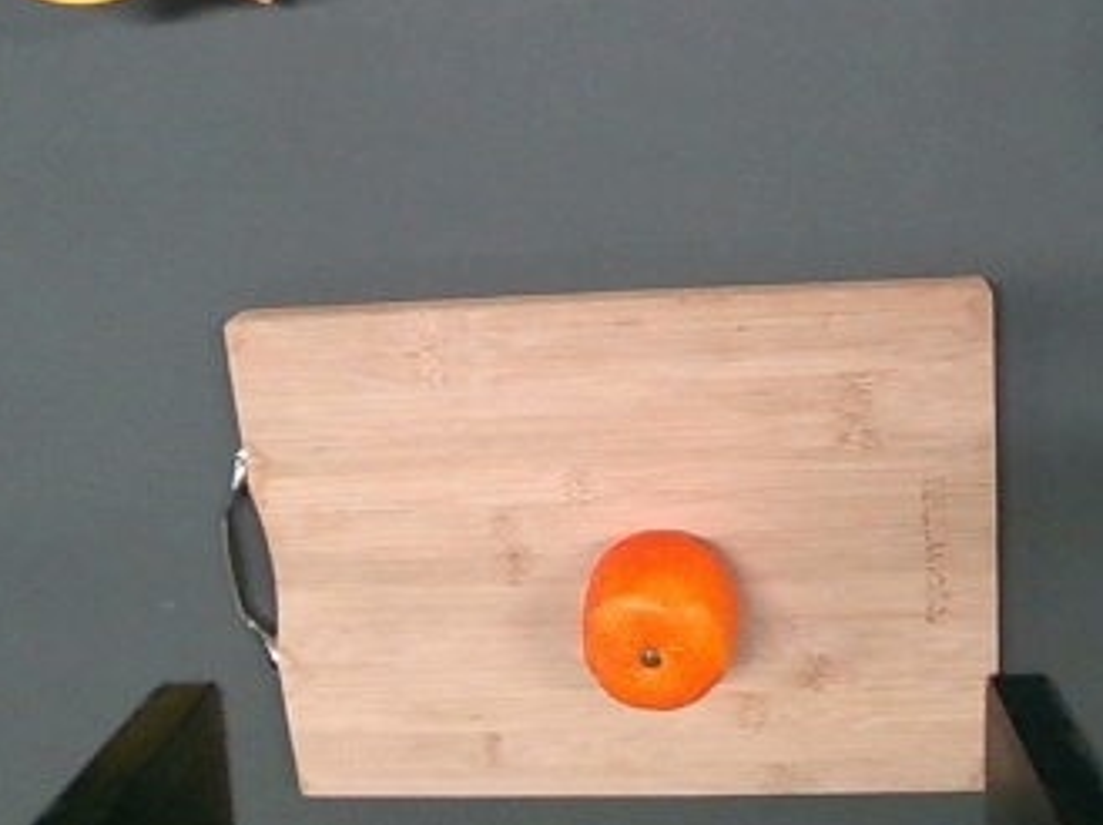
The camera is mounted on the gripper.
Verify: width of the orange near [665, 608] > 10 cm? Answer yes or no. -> No.
